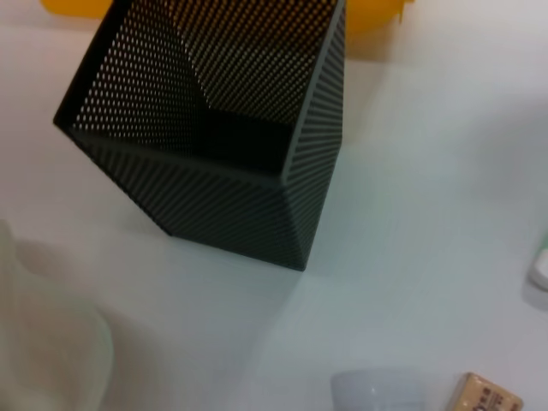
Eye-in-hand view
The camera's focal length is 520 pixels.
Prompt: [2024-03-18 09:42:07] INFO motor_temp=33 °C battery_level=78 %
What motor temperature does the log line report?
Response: The log line reports a motor temperature of 33 °C.

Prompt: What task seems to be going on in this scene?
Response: It looks like a tabletop handling task with small objects and a container, though the exact action isn't clear.

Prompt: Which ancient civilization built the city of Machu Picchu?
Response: Machu Picchu was built by the Inca civilization.

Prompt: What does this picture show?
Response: A black, square-topped mesh holder stands empty on a pale surface, with a yellow-orange object behind it, a whitish rounded shape at the left, and a few small items near the right and bottom edges.

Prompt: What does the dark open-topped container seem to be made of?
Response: It seems to be made of perforated metal mesh with a black finish.

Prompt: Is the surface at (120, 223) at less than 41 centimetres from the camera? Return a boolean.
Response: True

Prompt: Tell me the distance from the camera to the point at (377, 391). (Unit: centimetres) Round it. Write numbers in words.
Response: Twenty-two centimetres.

